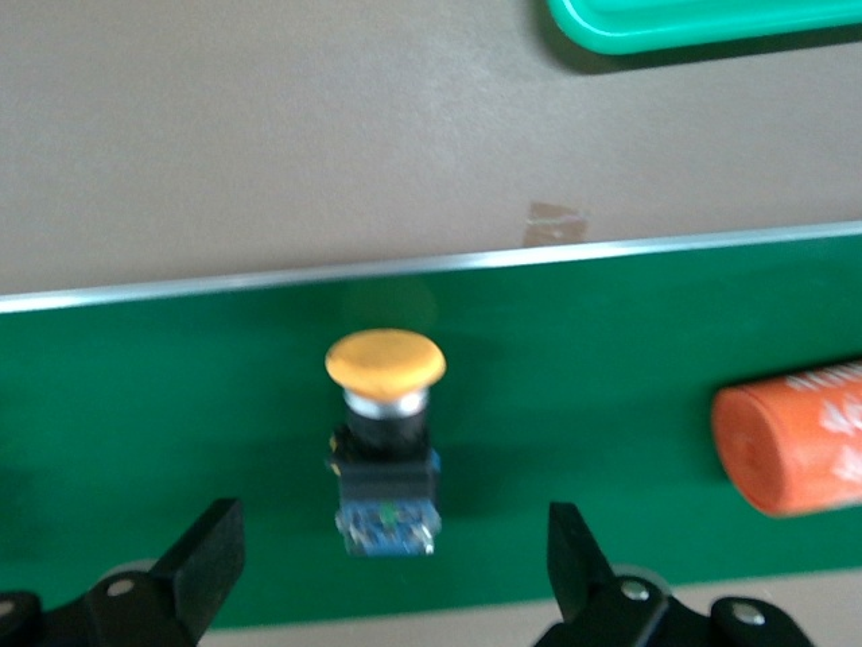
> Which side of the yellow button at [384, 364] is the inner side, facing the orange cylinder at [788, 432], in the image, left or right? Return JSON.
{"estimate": "right"}
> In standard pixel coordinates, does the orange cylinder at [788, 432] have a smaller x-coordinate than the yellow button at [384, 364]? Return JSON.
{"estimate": "no"}
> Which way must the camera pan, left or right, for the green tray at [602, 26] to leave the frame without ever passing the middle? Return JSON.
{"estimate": "left"}
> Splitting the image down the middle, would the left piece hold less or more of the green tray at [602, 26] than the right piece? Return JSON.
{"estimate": "less"}
